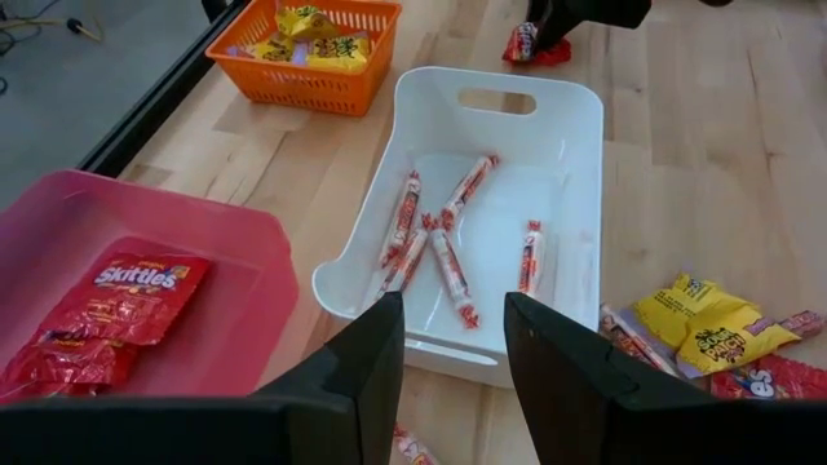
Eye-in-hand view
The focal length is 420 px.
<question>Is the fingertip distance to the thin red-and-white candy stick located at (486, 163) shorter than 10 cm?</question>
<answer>Nope.</answer>
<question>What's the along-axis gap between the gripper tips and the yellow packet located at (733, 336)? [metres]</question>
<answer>0.105</answer>
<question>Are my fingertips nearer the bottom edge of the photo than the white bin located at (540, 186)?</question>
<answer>Yep.</answer>
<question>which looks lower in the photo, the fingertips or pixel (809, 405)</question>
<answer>Pixel (809, 405).</answer>
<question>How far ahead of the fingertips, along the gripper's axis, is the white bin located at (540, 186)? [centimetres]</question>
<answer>22.5</answer>
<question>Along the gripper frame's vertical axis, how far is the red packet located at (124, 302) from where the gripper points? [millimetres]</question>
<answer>down by 81</answer>
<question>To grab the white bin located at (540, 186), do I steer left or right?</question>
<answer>right</answer>
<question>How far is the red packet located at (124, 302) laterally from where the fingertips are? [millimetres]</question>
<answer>left by 206</answer>
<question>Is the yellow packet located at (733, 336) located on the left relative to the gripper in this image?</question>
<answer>Nope.</answer>
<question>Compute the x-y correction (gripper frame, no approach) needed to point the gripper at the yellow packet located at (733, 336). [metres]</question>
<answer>right by 0.168, down by 0.078</answer>
